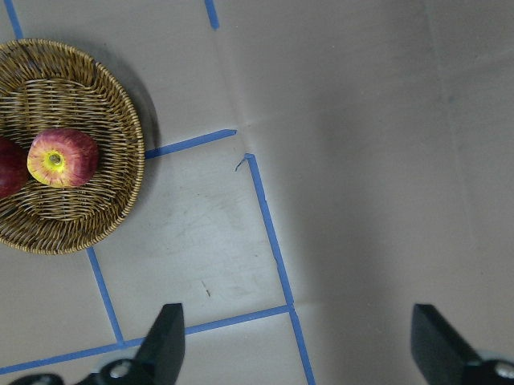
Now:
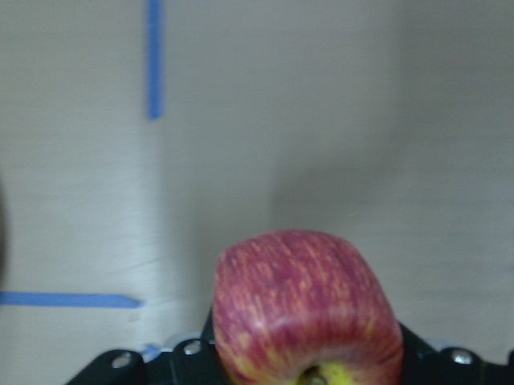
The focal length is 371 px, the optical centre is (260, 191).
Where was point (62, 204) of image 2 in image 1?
[184, 89]
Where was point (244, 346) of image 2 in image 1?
moved
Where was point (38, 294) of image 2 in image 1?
[182, 142]
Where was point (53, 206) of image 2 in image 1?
[179, 91]
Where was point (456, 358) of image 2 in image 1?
on the gripper
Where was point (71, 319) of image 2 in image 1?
[202, 151]
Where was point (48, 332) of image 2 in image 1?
[191, 162]
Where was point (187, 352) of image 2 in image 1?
on the gripper
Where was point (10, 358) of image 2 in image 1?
[174, 184]
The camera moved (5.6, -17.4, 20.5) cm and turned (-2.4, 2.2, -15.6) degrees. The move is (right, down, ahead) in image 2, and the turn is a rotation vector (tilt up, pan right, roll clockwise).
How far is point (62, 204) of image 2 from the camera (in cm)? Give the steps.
Match in image 1: (184, 89)
Lens distortion: small
Corrected for the turn = (184, 89) rotated by (2.4, -2.2, 15.6) degrees = (201, 52)
Parallax in y = 52 - 204 = -152 px
Pixels from centre = 52 - 191 = -139 px
Depth = (focal length * move down - pixels from centre * move ahead) / parallax = (371 * (-17.4) - (-139) * 20.5) / (-152) = (-6455.4 - (-2849.5)) / (-152) = -3605.9 / (-152) = 23.7 cm
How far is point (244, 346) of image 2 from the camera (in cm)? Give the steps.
Match in image 1: it moved, so can't triangulate
Estimated depth ~ 10.5 cm
